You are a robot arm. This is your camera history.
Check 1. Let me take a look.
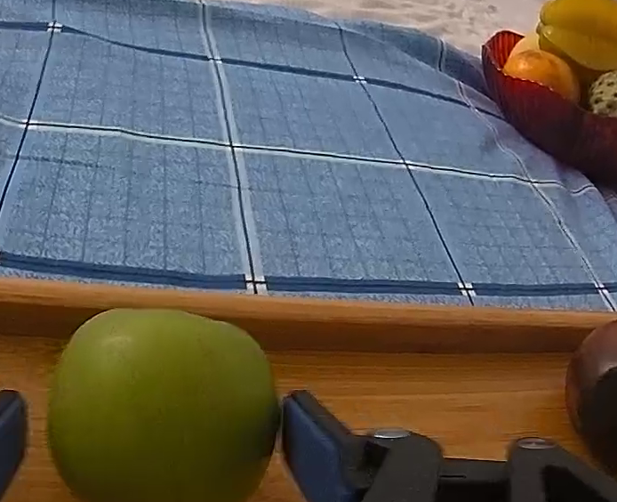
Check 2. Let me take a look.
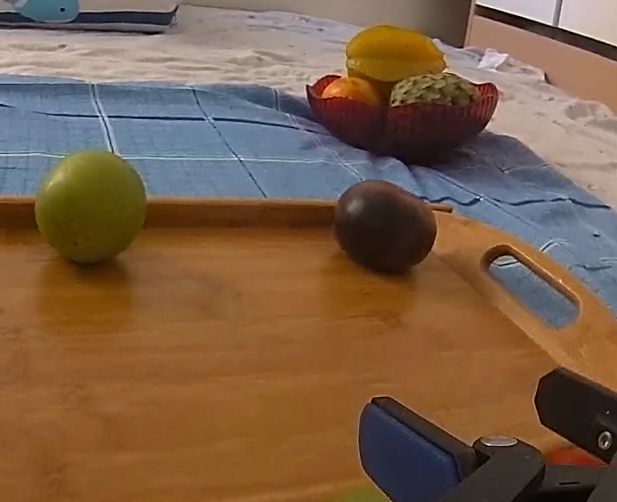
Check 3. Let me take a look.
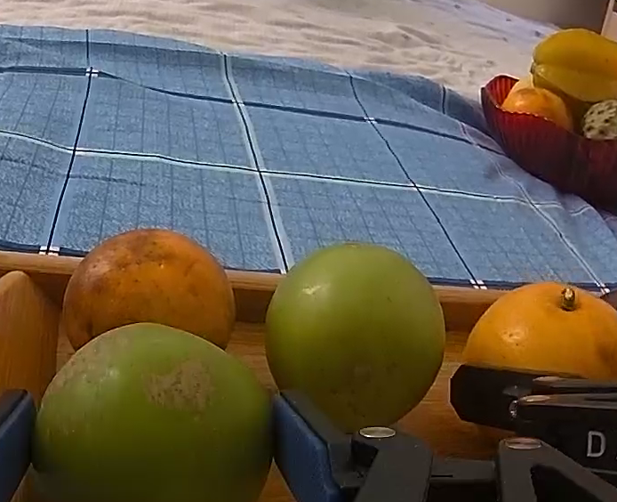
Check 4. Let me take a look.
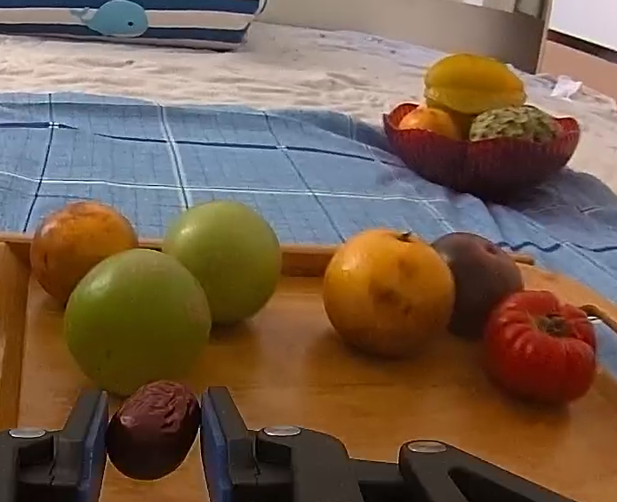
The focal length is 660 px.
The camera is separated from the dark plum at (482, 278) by thirty-six centimetres.
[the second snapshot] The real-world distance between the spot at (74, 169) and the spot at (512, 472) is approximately twenty-nine centimetres.
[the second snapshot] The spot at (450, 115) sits sixty-six centimetres from the camera.
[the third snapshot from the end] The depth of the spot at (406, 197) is forty centimetres.
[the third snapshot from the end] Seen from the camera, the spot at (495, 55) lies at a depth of one hundred forty-nine centimetres.
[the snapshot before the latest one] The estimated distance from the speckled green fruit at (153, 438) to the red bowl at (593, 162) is forty-eight centimetres.
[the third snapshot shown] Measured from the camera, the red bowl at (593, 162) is fifty-one centimetres away.
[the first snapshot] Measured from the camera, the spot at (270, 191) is thirty-three centimetres away.
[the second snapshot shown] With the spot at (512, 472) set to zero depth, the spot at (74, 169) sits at twenty-three centimetres.
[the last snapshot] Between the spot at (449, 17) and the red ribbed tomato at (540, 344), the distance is one hundred seventy centimetres.
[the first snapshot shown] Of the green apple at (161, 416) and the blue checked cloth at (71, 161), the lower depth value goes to the green apple.
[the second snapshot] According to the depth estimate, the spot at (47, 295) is thirty-one centimetres from the camera.
